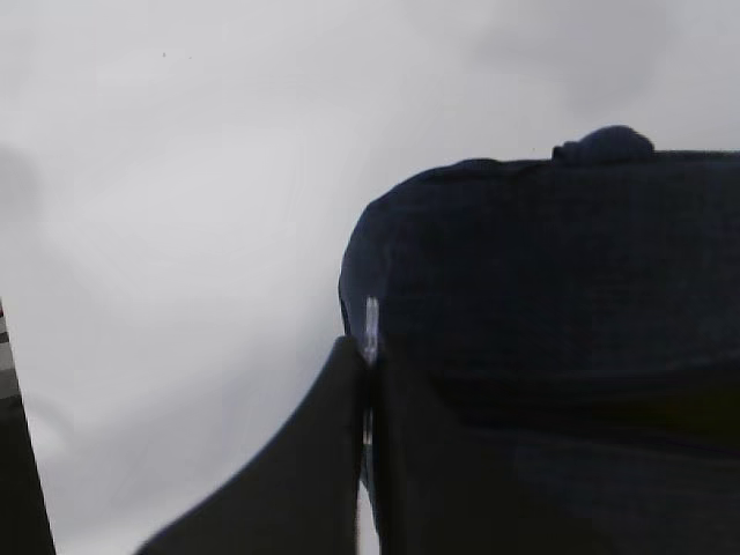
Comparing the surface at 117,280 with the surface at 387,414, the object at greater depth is the surface at 117,280.
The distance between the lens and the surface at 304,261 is 33.5 centimetres.
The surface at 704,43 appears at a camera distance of 36.0 centimetres.
